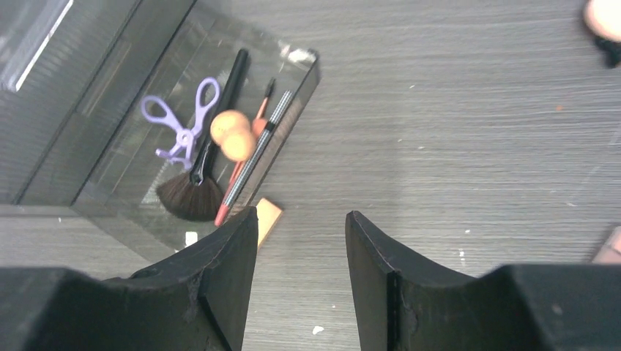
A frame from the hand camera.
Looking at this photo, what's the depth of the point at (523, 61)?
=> Somewhere near 31.3 centimetres.
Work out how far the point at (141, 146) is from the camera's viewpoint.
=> About 34.9 centimetres.
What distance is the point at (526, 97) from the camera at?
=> Its depth is about 30.8 centimetres.
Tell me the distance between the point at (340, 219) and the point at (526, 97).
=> They're about 21.8 centimetres apart.
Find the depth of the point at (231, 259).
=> I'd estimate 9.6 centimetres.
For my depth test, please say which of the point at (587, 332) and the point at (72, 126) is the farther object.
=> It would be the point at (72, 126).
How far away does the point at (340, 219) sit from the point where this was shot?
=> Somewhere near 31.4 centimetres.
